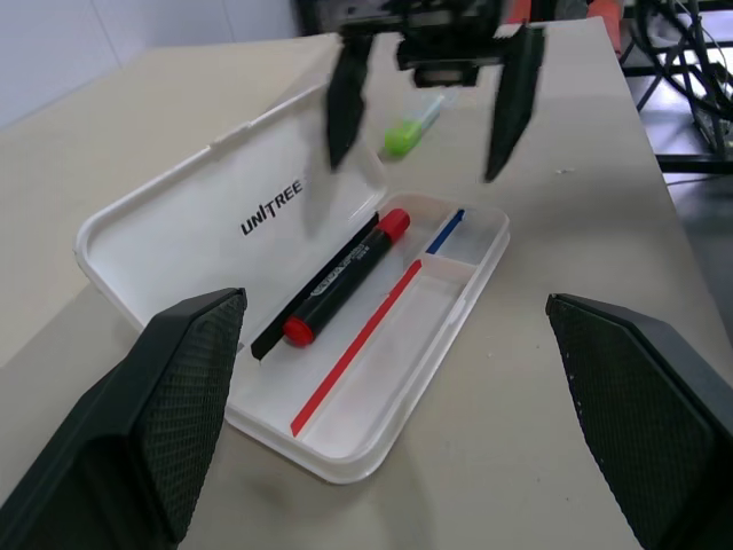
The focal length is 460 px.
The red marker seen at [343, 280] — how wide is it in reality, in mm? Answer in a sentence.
The width across the red marker seen at [343, 280] works out to 18 millimeters.

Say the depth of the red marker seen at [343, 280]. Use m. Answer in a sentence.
Looking through the camera, the red marker seen at [343, 280] is about 0.259 meters away.

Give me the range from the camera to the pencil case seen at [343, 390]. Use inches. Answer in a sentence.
The estimated depth of the pencil case seen at [343, 390] from the camera is 8.6 inches.

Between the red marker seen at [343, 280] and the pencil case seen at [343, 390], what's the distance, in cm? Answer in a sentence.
As the crow flies, the red marker seen at [343, 280] to the pencil case seen at [343, 390] is 6.7 centimeters.

